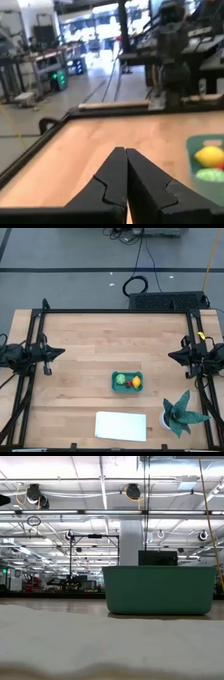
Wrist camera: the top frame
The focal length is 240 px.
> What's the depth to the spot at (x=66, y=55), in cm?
Approximately 522.5 centimetres.
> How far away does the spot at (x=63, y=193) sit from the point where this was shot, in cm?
About 44.7 centimetres from the camera.
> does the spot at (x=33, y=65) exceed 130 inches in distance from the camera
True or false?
True
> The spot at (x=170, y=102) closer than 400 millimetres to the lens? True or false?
False
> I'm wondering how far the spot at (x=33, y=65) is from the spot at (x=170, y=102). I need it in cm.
Straight line: 423.0 centimetres.
